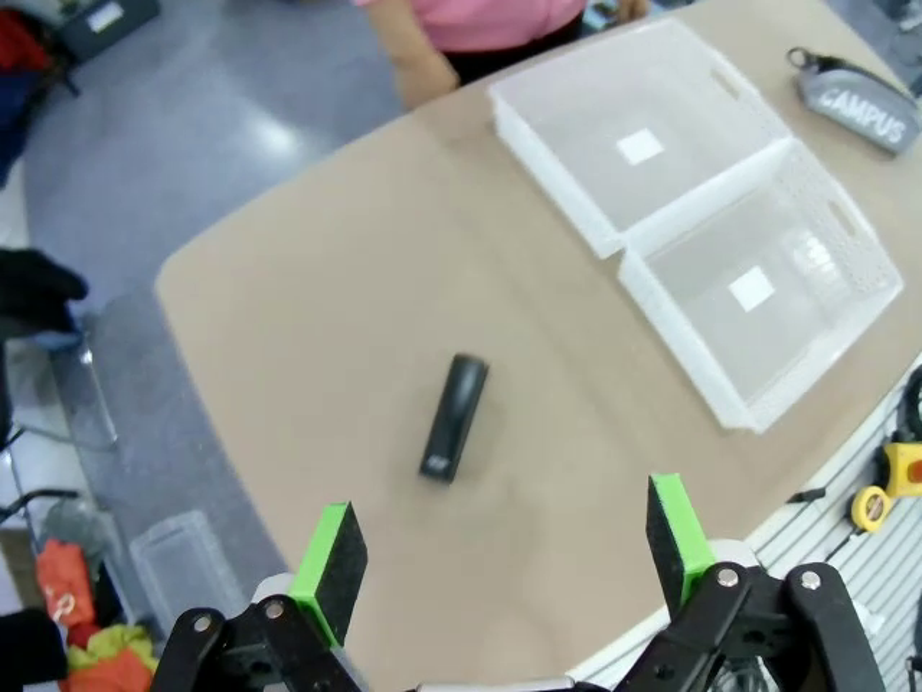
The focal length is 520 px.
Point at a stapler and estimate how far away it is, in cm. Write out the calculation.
Pixel: (454, 418)
Edge pixels: (434, 478), (473, 356)
Size in pixels = sqrt((473 - 434)^2 + (478 - 356)^2) = 128 px
Real size ≈ 11.1 cm
Depth = focal length * real size / size in pixels = 520 * 11.1 / 128 = 45.1 cm
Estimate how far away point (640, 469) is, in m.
0.475
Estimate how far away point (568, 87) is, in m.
0.543
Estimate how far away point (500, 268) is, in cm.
52.4
